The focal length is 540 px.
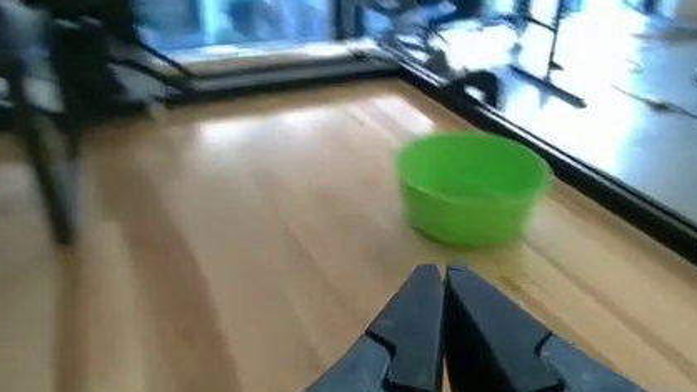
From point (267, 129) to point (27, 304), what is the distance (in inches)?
11.60

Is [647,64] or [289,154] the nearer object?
[289,154]

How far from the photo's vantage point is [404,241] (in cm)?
40.3

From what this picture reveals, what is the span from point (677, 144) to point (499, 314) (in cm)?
301.9

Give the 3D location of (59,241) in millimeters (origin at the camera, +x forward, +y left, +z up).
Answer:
(399, 203, -32)

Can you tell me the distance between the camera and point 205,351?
31.2 centimetres

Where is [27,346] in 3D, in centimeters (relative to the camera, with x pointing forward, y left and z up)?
(31.8, 17.9, -8.4)

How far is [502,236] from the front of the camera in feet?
1.278

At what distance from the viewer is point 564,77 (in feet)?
11.404

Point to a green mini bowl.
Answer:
(472,190)

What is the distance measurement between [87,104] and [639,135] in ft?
9.115

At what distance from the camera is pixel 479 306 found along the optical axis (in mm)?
82

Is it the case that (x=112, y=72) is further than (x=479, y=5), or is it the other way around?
(x=479, y=5)

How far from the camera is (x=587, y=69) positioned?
139.92 inches

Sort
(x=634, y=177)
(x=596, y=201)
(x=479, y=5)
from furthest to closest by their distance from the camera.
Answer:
(x=479, y=5) > (x=634, y=177) > (x=596, y=201)

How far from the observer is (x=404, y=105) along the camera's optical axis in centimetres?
64.4

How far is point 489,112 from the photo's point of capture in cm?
59.8

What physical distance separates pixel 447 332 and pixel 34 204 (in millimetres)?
455
